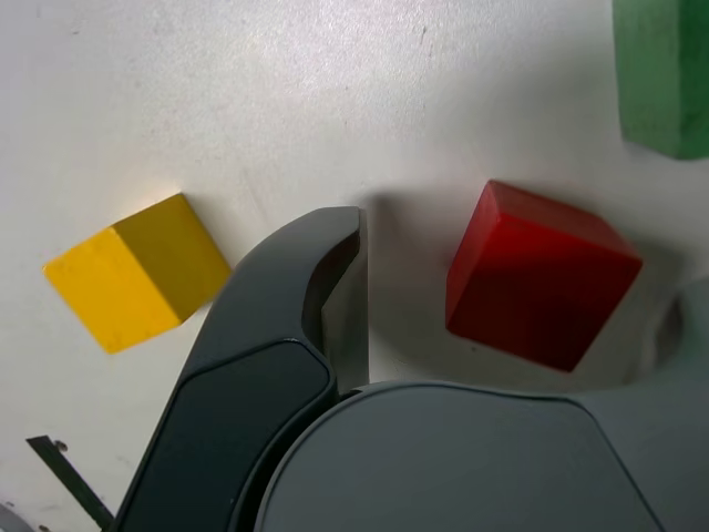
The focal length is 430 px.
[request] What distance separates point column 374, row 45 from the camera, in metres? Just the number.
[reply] 0.133
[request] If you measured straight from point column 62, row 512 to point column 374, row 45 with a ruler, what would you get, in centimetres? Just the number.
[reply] 35.5
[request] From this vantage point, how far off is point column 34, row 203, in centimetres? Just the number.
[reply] 18.7
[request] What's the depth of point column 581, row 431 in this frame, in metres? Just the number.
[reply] 0.056
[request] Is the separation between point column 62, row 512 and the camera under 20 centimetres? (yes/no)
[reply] No.
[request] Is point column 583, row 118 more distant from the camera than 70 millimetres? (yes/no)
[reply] Yes.
